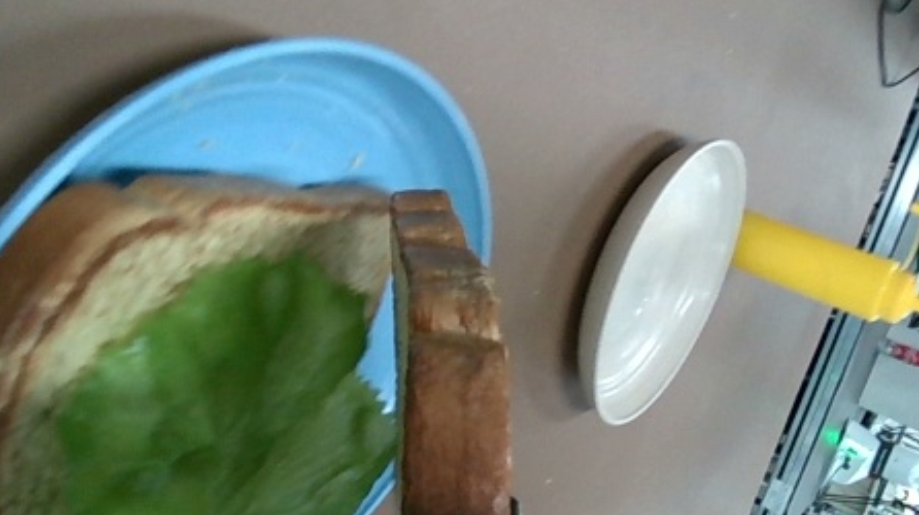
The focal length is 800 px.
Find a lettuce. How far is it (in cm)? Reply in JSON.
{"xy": [217, 437], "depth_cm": 21.6}
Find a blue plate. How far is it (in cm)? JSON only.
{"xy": [291, 89], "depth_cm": 23.3}
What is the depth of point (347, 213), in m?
0.232
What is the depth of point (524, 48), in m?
0.345
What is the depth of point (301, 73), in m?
0.231
